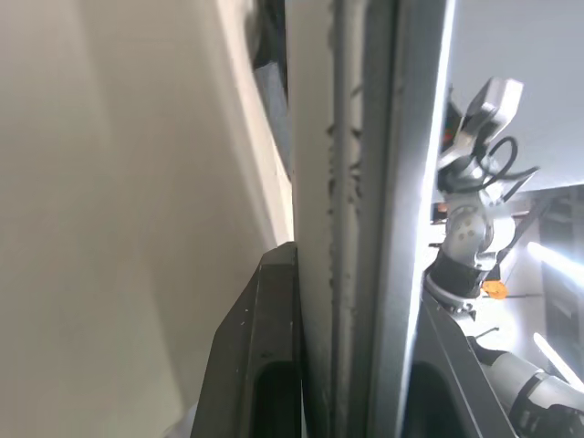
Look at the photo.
the point at <488, 238> distance from lens = 0.342 metres
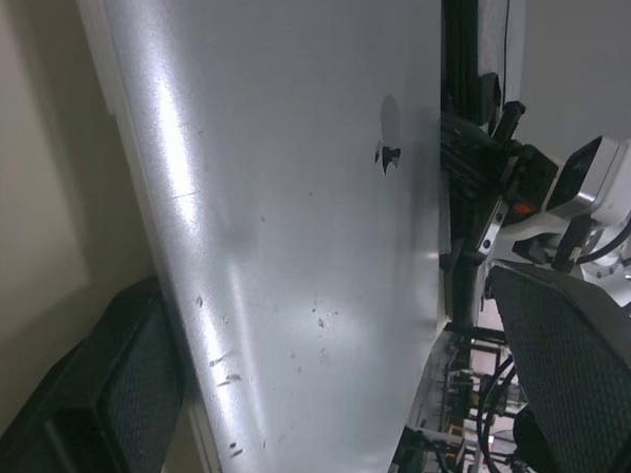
the point at <187, 139> distance from lens = 0.070 metres
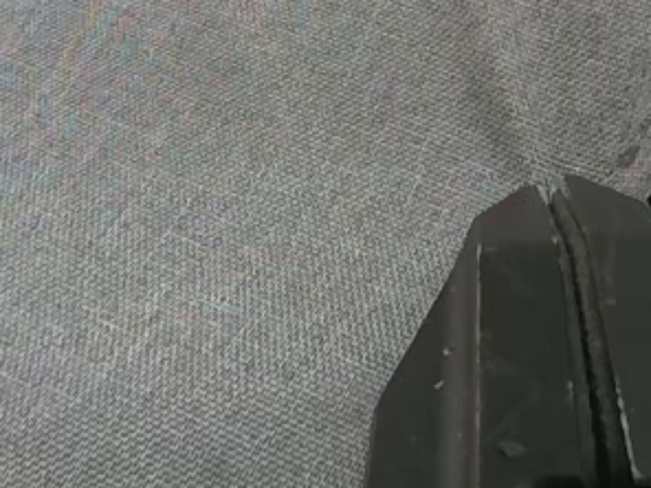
the point at <113, 60> distance from lens = 0.119 metres
